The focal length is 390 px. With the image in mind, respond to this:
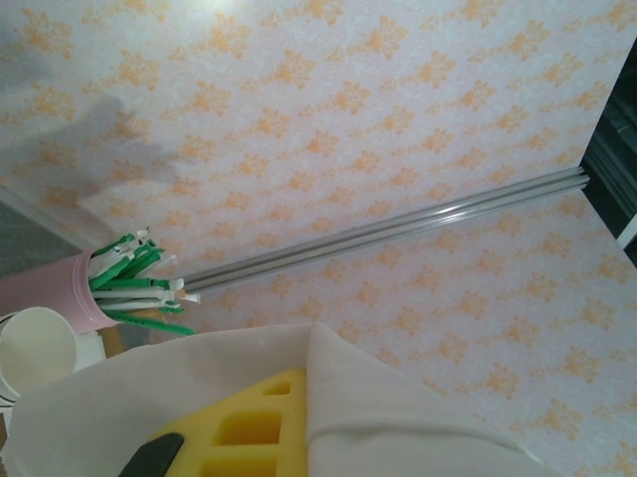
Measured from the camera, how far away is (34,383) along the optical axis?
1.168ft

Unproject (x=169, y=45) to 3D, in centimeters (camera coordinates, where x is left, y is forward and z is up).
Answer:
(17.1, 46.2, 23.1)

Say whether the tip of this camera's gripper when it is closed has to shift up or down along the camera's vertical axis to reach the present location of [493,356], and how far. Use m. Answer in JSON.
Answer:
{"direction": "down", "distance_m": 0.169}

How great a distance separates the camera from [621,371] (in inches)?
23.99

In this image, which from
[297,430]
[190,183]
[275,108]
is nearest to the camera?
[297,430]

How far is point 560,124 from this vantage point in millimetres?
670

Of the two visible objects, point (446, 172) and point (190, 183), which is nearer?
point (190, 183)

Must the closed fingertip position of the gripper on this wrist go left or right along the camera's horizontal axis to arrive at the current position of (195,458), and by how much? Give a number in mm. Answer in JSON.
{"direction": "left", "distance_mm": 18}

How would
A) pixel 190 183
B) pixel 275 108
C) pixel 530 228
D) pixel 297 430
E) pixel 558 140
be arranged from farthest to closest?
pixel 530 228, pixel 558 140, pixel 190 183, pixel 275 108, pixel 297 430

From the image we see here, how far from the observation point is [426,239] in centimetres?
81.6

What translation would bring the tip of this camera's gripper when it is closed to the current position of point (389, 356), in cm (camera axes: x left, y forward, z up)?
(-14.0, 63.3, -18.3)

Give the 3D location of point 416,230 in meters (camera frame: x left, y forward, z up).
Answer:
(-0.215, 0.818, 0.020)

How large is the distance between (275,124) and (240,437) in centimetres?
55.6

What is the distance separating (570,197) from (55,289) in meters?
0.892

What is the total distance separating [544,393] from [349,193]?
47.0 centimetres

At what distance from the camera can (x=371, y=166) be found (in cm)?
69.3

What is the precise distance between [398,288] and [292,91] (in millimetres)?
437

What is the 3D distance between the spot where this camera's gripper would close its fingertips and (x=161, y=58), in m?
0.494

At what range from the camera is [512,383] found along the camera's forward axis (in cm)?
64.9

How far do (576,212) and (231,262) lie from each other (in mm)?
718

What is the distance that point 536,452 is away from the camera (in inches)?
23.39

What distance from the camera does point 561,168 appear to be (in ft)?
2.545

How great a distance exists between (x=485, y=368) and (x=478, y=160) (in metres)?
0.371

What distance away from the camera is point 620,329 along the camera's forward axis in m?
0.636

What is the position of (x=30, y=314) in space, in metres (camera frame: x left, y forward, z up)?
(0.270, 0.369, -0.072)

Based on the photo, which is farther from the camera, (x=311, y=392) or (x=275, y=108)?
(x=275, y=108)

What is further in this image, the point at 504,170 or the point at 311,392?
the point at 504,170
